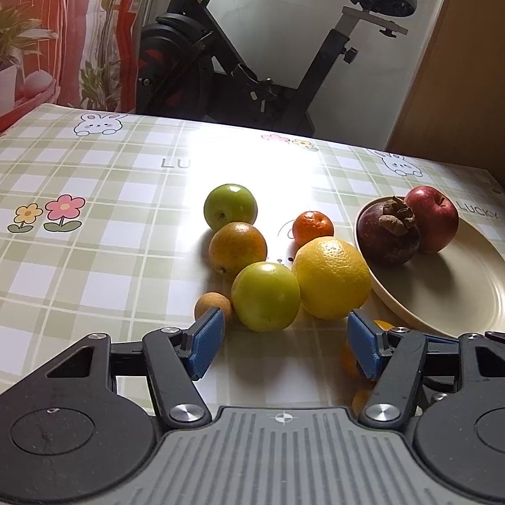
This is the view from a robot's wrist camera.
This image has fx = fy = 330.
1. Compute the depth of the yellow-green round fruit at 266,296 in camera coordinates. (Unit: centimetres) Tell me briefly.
The distance from the camera to the yellow-green round fruit at 266,296 is 19.9 centimetres.
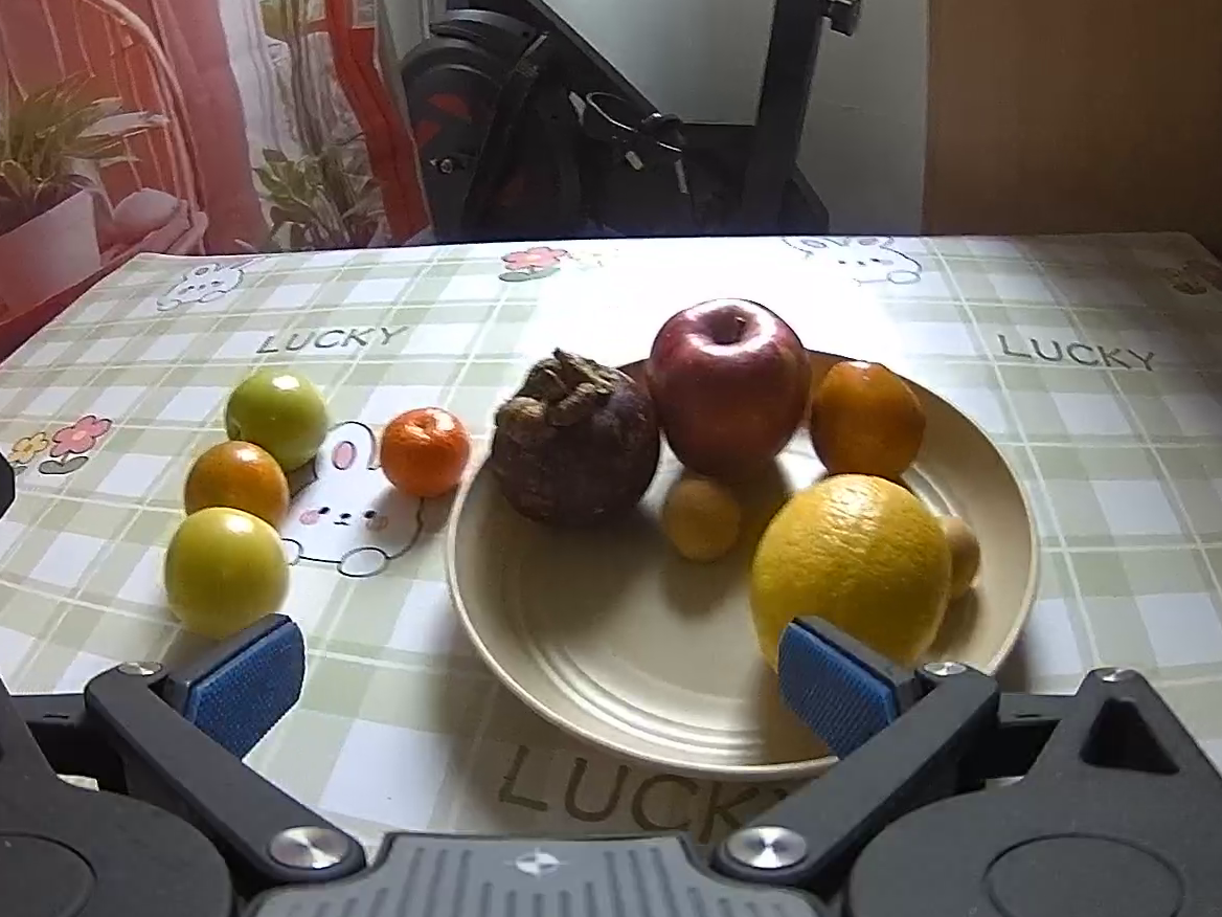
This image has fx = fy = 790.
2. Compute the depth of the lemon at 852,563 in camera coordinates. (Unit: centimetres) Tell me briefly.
The distance from the camera to the lemon at 852,563 is 18.6 centimetres.
